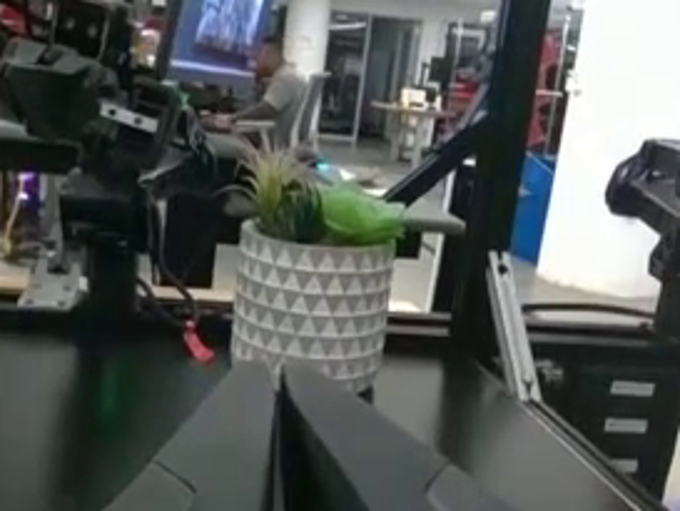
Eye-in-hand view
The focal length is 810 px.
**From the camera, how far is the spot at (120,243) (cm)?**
approx. 65 centimeters

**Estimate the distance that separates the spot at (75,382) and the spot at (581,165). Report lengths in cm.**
approx. 389 centimeters

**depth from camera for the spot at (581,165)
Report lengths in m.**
approx. 4.12 meters

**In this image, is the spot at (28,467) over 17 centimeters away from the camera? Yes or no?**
yes

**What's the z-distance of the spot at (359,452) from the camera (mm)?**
approx. 78 millimeters

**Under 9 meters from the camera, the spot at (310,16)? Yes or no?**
yes

